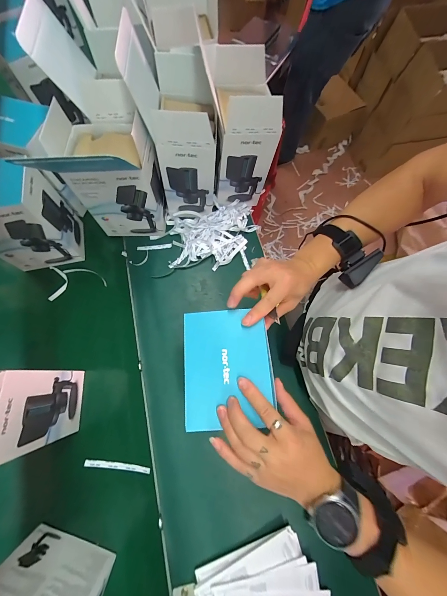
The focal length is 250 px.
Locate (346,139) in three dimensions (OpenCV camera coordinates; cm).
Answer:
(87.2, -114.7, 171.8)

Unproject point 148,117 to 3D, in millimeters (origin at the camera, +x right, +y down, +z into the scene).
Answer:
(-125, -301, 380)

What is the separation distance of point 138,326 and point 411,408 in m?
0.50

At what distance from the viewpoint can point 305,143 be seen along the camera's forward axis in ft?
5.43

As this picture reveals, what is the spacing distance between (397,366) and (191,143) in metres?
0.46

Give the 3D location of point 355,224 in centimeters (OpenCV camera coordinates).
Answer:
(20.0, -11.7, 38.2)

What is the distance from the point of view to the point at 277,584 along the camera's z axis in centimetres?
46.9

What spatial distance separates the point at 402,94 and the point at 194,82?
1.43 metres

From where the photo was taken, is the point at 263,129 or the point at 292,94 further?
the point at 292,94

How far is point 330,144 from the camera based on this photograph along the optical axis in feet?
5.69

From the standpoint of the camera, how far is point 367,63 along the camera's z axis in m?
1.34

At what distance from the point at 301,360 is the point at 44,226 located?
56.1 cm

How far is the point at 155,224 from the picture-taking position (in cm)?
59.5

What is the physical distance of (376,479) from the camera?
2.358 feet

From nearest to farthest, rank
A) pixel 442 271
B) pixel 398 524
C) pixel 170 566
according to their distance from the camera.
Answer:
pixel 442 271, pixel 398 524, pixel 170 566

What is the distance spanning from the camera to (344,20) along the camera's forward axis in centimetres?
82.7

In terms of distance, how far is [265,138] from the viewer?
1.547ft

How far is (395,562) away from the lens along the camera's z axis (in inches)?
11.20

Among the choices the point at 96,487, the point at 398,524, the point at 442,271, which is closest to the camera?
the point at 442,271

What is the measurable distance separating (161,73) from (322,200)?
1428 millimetres

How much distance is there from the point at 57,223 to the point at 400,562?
71.0cm

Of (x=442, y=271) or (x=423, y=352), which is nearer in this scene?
(x=442, y=271)
